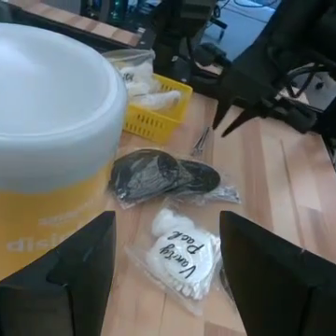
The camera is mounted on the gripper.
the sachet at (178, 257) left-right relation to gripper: right
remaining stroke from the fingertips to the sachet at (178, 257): 6.5 inches
